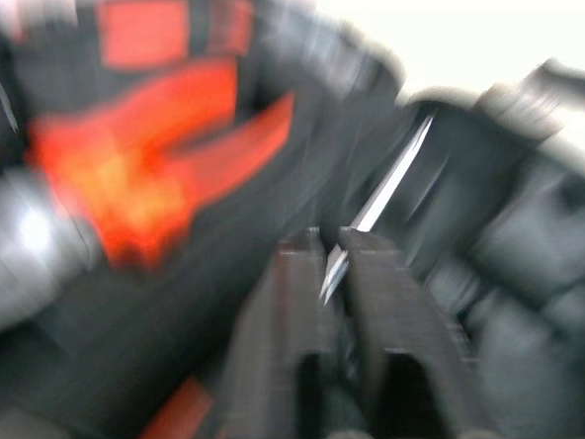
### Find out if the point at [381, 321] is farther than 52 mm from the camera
yes

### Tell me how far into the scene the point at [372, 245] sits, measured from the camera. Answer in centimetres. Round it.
about 8 cm

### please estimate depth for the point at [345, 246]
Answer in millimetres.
about 81 mm

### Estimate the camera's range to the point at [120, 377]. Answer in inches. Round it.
about 6 in

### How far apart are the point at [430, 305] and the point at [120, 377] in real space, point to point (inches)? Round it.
about 5 in

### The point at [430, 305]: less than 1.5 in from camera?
no

